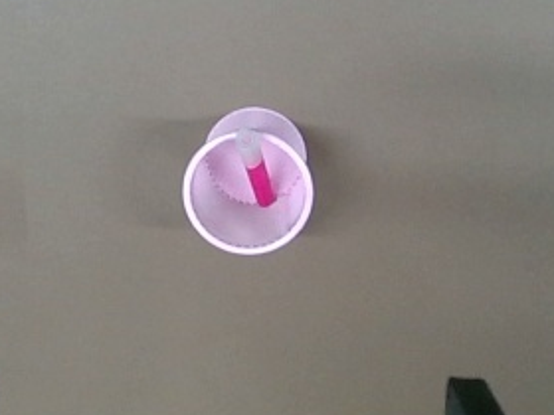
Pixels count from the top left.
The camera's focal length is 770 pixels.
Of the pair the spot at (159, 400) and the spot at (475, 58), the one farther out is the spot at (159, 400).
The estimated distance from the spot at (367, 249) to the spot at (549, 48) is 0.22 m.
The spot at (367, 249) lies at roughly 0.65 m from the camera.
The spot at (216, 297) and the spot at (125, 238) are 0.09 m apart.
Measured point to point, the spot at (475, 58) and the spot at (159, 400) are 0.40 m apart.
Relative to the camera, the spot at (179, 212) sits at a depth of 0.64 m.
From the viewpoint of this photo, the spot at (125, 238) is 0.65 m away.
